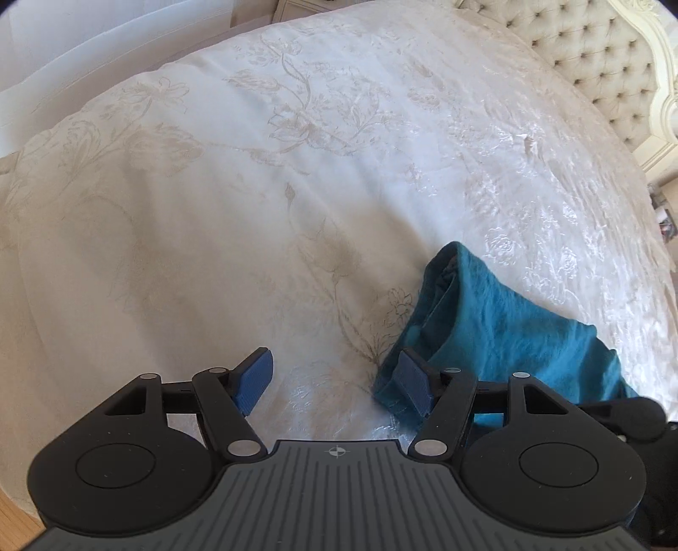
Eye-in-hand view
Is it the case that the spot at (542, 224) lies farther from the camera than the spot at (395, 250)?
Yep

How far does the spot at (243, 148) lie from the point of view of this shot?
243 mm

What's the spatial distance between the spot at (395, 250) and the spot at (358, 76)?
277 mm

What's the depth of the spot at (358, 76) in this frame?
373 mm

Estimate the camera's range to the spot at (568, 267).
412 mm

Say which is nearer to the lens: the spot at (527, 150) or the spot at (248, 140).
The spot at (248, 140)

